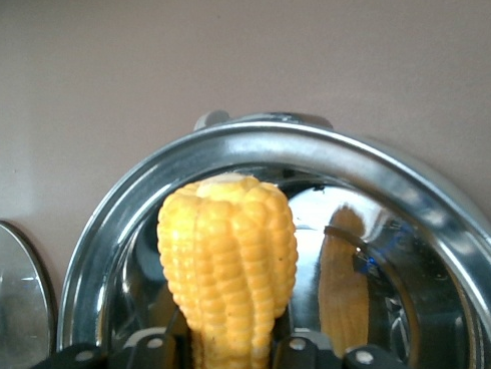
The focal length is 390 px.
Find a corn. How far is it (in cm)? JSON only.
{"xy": [228, 283], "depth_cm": 11.9}
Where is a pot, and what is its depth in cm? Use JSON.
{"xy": [362, 162], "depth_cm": 15.8}
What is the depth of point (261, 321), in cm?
12.2
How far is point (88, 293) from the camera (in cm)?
21.8
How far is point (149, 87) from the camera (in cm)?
37.3
